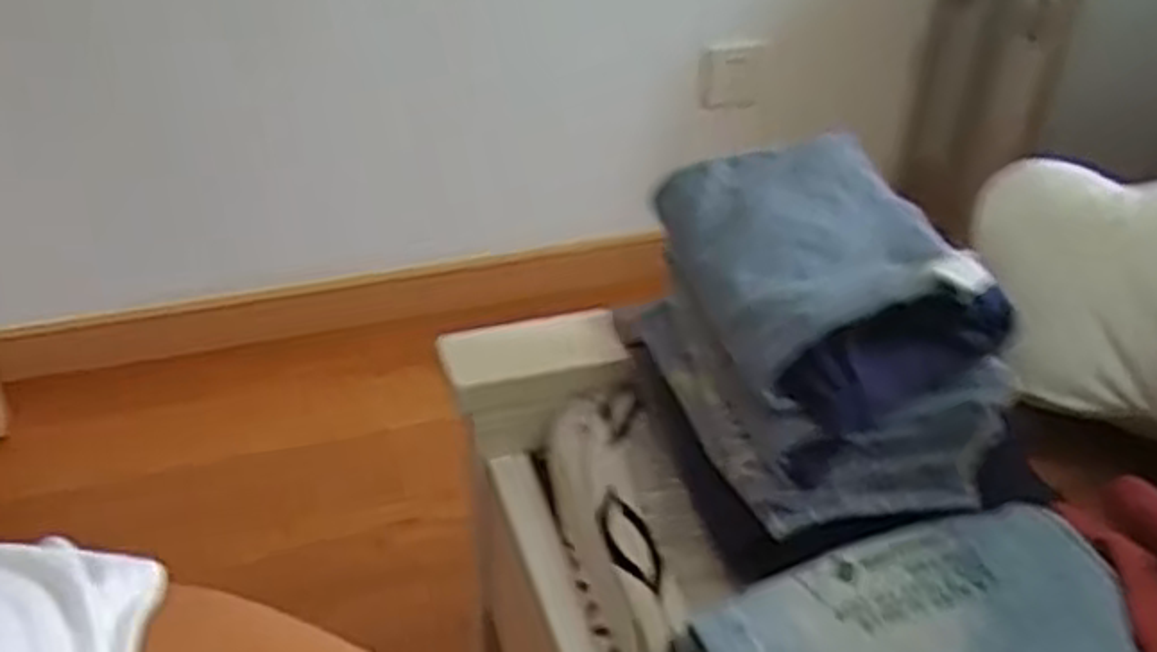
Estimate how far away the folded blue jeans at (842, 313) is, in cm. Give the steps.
Endpoints: (821, 135), (819, 525)
True size: about 22.3 cm
Size in the image = sqrt((821 - 819)^2 + (525 - 135)^2) = 390 px
Focal length: about 1100 px
Depth = focal length * true size / size in the image = 1100 * 22.3 / 390 = 62.9 cm
